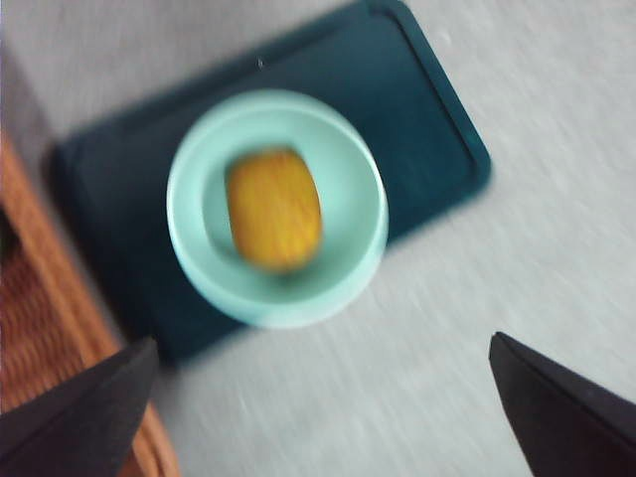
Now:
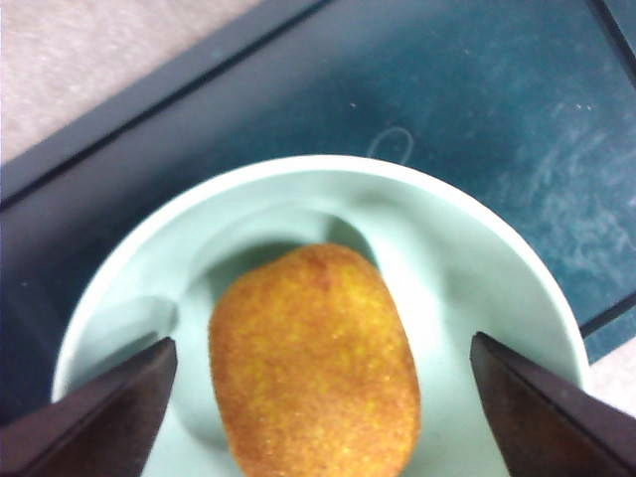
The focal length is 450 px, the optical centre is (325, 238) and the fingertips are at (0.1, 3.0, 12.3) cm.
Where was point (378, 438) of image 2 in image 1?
[303, 230]
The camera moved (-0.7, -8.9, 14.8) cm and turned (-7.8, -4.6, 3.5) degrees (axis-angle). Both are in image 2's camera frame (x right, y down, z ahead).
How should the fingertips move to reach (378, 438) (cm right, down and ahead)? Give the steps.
Same point in image 1: (303, 230)
Lens distortion: small
Without the rotation = (303, 230) rotated by (7.8, 4.6, -3.5) degrees = (337, 168)
Disparity in y = 168 - 438 = -270 px
Pixels from centre = 168 - 238 = -70 px
Depth = (focal length * move down - pixels from centre * move ahead) / disparity = (450 * (-8.9) - (-70) * 14.8) / (-270) = (-4005 - (-1036)) / (-270) = -2969 / (-270) = 11.0 cm
Right of the camera = (x - centre x) * depth / focal length = (378 - 325) * 11.0 / 450 = 1.3 cm
Down from the camera = (y - centre y) * depth / focal length = (438 - 238) * 11.0 / 450 = 4.9 cm
From the fingertips = (right, down, depth) - fingertips = (1.3, 4.9, 11.0) - (0.1, 3.0, 12.3) = (1.2, 1.9, -1.3) cm
If I closed now, would that point be between the fingertips? maybe
